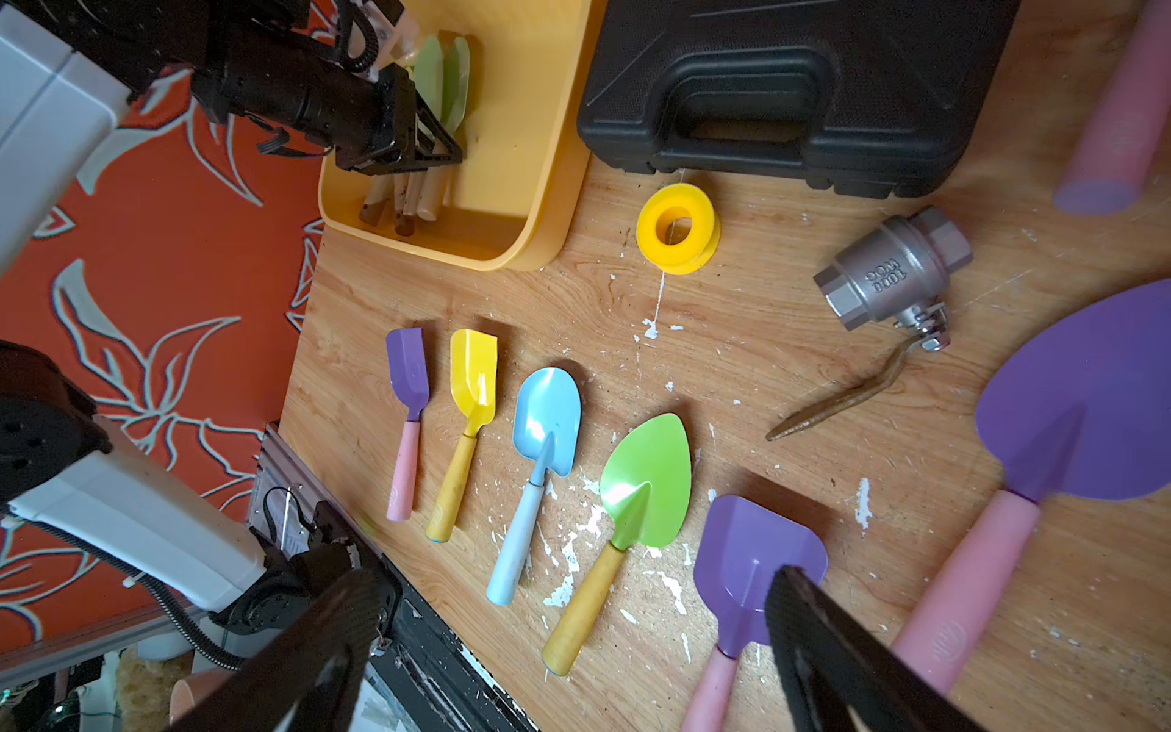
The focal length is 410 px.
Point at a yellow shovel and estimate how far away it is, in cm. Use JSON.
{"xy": [473, 346], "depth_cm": 41.4}
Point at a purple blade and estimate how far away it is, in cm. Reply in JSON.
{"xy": [404, 341], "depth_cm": 47.4}
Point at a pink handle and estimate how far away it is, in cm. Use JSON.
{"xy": [945, 626], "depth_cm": 20.5}
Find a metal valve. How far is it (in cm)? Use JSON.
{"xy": [888, 278], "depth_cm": 21.9}
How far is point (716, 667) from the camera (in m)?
0.28
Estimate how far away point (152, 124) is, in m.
0.50
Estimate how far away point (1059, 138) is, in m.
0.22
